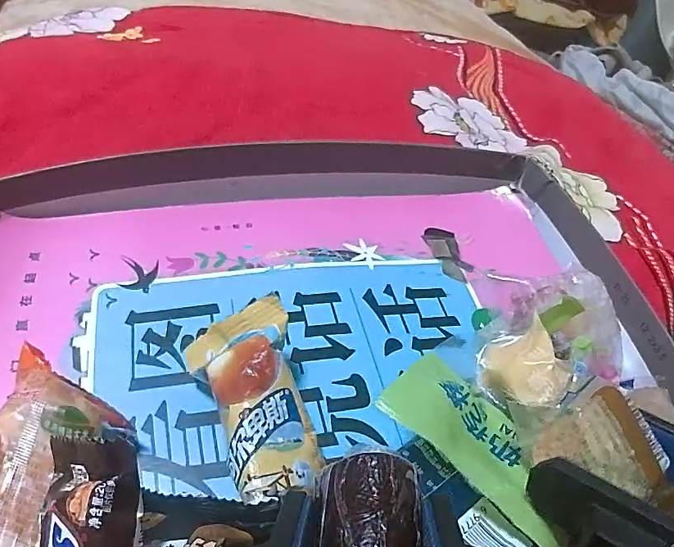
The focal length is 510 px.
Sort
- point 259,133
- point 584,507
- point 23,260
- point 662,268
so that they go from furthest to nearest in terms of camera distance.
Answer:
point 259,133
point 662,268
point 23,260
point 584,507

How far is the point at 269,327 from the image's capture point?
0.163 m

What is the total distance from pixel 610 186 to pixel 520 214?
0.133 m

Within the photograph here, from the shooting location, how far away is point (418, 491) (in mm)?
111

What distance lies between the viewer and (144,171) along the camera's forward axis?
0.229m

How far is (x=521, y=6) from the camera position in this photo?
1365 millimetres

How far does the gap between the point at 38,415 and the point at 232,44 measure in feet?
1.260

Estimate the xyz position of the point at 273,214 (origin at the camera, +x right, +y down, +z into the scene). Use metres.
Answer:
(-0.031, -0.030, 0.246)

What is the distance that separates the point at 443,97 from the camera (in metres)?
0.409

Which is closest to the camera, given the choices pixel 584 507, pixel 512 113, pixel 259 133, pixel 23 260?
pixel 584 507

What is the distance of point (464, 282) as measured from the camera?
0.234 meters

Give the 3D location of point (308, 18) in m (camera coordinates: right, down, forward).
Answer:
(-0.036, -0.290, 0.519)

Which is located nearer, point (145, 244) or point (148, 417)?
point (148, 417)

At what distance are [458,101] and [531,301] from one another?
28.6cm

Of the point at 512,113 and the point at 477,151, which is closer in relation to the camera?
the point at 477,151

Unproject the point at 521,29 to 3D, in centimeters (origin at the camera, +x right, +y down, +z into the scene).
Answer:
(55.0, -80.0, 139.4)

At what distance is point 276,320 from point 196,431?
0.154ft

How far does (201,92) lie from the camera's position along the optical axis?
1.118 feet

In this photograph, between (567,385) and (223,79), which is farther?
(223,79)

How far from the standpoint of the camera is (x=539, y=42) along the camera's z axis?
1416 millimetres

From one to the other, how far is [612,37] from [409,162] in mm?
1651

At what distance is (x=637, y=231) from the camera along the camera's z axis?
30.1cm

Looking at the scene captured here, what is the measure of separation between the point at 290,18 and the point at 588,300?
0.455 metres
